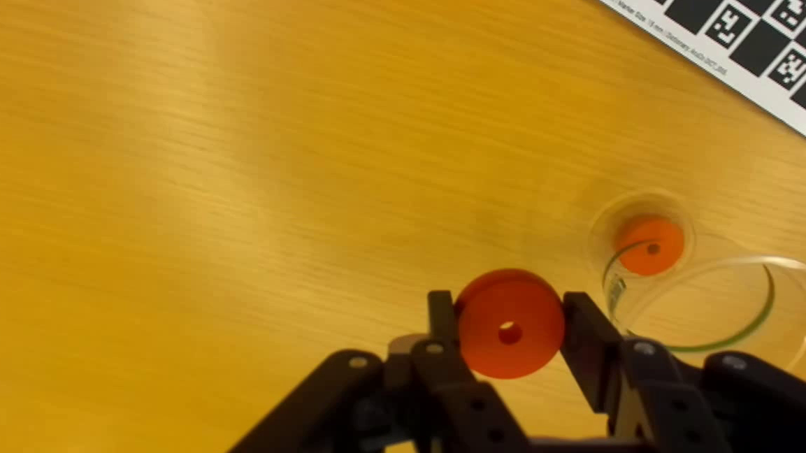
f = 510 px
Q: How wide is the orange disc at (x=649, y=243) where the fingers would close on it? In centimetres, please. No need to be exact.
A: Best guess: 4 centimeters.
